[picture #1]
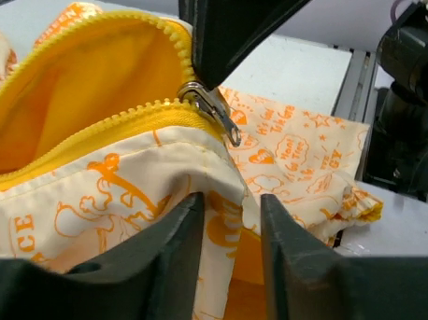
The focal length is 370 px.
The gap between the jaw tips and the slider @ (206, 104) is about 41 mm.
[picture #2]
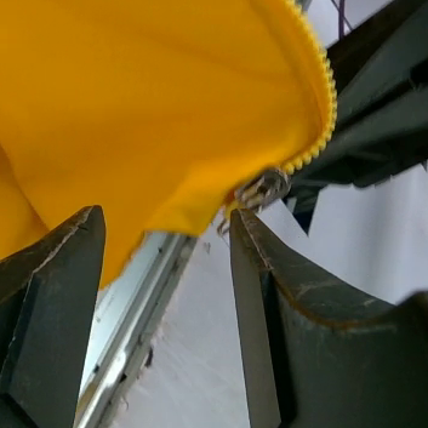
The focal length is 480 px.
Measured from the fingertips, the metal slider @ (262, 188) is 40 mm away.
